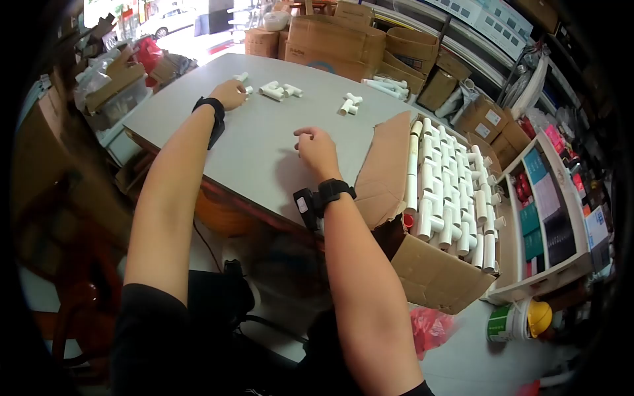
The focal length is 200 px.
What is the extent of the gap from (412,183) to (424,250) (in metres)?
0.122

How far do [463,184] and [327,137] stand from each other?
0.312m

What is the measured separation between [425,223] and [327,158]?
193mm

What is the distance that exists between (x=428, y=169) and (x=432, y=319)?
83.6 cm

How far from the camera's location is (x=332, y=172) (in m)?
0.310

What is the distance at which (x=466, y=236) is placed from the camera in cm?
29.1

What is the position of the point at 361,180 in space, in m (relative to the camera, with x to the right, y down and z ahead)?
(0.090, -0.037, 0.418)

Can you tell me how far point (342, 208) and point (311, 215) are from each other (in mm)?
61

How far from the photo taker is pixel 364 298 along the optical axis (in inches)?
7.89

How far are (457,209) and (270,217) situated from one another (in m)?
0.358

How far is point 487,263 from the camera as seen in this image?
0.841ft

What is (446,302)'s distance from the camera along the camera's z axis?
0.970 ft

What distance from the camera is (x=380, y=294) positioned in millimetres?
201

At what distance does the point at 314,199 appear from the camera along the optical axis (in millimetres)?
324

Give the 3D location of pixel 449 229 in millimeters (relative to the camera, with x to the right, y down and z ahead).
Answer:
(222, 53, 290)

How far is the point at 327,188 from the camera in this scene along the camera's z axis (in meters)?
0.295

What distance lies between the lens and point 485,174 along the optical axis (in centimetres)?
37.6

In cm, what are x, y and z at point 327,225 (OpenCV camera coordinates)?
(1.3, 3.9, 28.5)
